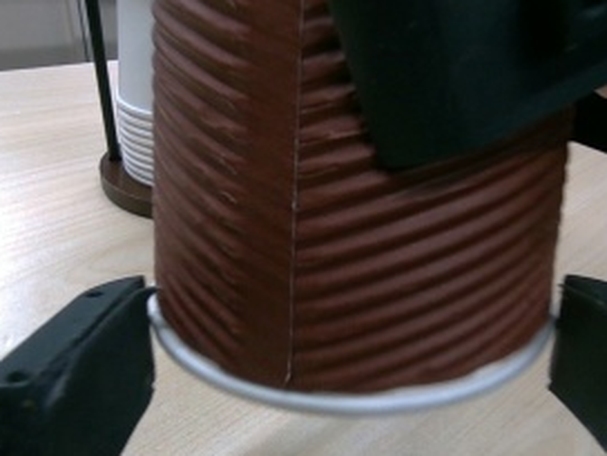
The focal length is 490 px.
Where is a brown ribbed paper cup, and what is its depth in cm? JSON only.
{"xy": [355, 276], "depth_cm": 6.9}
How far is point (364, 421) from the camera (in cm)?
18.1
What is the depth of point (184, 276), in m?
0.09
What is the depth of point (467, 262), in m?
0.07
